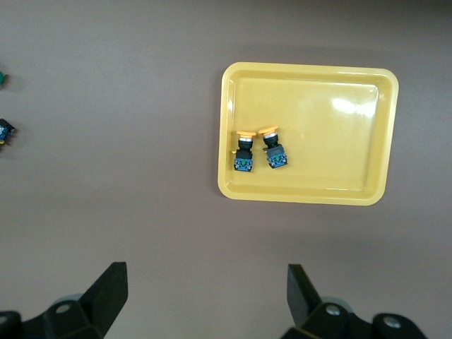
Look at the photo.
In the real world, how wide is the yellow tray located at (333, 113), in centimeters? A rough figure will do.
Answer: 34 centimeters
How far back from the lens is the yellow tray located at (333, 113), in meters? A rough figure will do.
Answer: 0.55 meters
